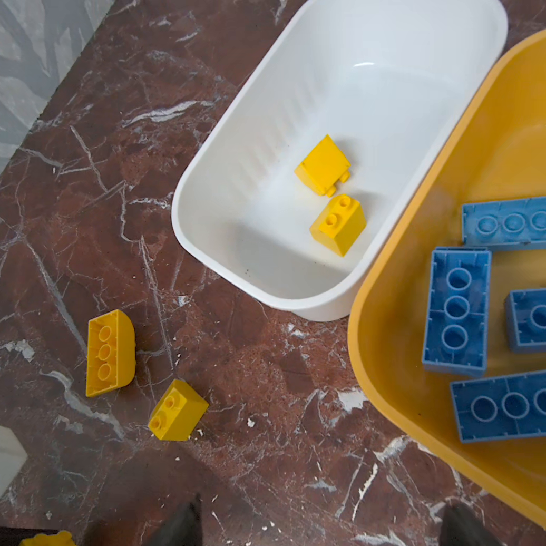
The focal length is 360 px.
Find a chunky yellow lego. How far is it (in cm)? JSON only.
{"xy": [323, 169], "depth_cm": 28.3}
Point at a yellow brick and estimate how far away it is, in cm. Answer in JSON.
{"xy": [176, 415], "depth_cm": 25.2}
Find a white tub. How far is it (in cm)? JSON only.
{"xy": [372, 70], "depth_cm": 32.2}
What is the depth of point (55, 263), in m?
0.38
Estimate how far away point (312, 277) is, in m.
0.28
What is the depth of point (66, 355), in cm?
33.9
